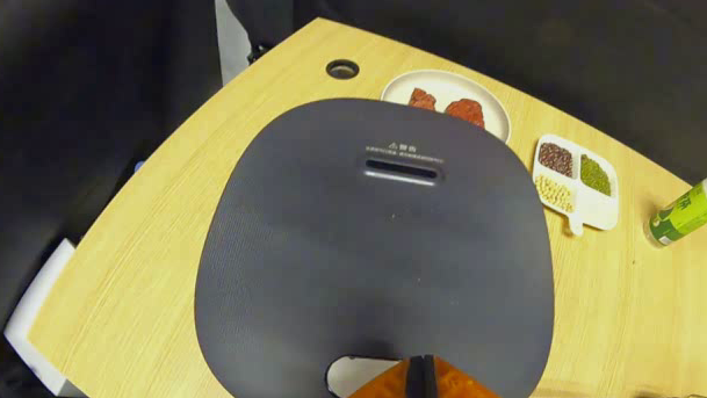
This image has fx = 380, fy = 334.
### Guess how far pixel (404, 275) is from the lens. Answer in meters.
0.196 meters

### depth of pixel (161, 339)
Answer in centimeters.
32.4 centimeters

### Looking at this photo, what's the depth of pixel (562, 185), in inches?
19.0 inches

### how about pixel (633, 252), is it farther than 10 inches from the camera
yes

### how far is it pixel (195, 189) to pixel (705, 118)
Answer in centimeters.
83.1 centimeters

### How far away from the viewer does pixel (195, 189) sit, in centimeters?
43.3 centimeters

